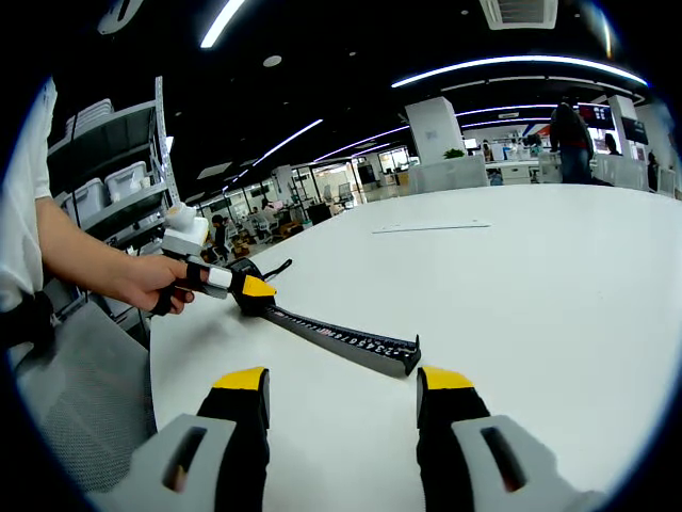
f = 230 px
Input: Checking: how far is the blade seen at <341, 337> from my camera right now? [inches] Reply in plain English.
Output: Looking through the camera, the blade seen at <341, 337> is about 8.2 inches away.
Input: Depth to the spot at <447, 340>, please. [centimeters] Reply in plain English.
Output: The estimated depth of the spot at <447, 340> from the camera is 17.3 centimeters.
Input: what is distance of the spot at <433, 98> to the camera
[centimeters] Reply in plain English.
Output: Along the camera's viewing axis, the spot at <433, 98> is 392.8 centimeters out.
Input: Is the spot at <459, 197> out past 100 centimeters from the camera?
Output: no
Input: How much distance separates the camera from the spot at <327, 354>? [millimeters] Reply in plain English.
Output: In camera coordinates, the spot at <327, 354> has a depth of 204 millimeters.
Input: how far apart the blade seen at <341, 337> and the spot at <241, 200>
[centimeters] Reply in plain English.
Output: The distance from the blade seen at <341, 337> to the spot at <241, 200> is 572.8 centimeters.
